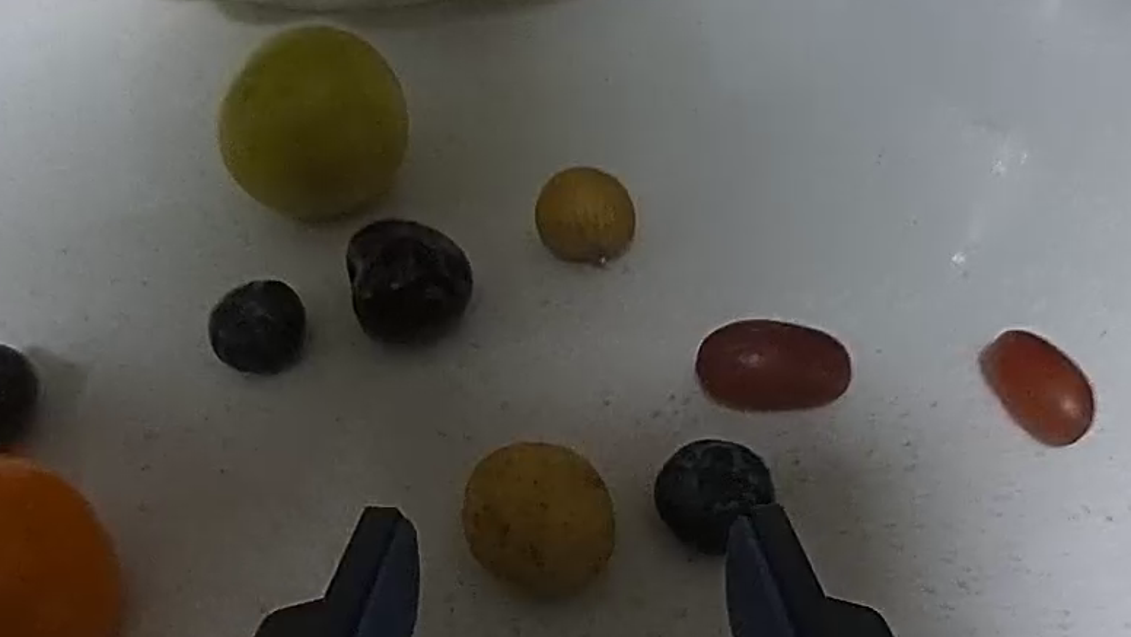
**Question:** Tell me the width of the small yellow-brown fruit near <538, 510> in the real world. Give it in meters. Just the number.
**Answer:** 0.025

